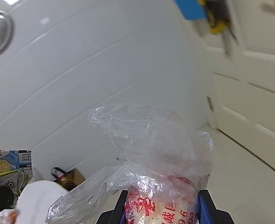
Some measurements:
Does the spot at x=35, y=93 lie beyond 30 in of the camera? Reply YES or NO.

YES.

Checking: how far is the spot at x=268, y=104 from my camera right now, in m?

~0.75 m.

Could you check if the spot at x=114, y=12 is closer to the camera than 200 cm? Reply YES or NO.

YES.

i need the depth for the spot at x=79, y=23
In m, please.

~1.07 m.

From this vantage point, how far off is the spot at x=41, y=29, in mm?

~1019 mm.

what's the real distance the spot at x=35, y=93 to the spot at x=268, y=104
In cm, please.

~132 cm.

